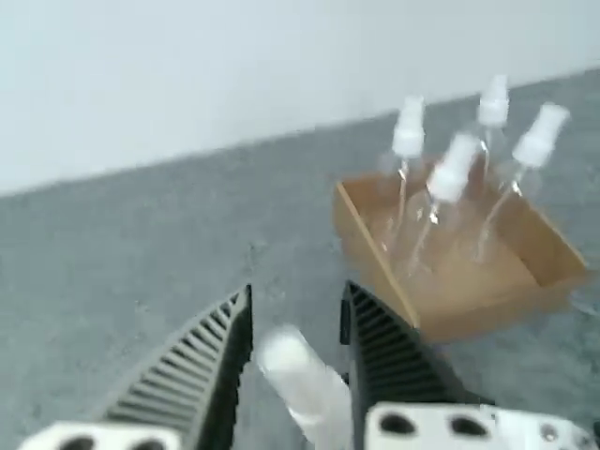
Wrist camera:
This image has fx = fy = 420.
| camera range to pixel (15, 159) | 44.3 centimetres |
| estimated depth of pixel (452, 171) | 28.1 centimetres |
| pixel (550, 167) z distance from camera | 48.3 centimetres |
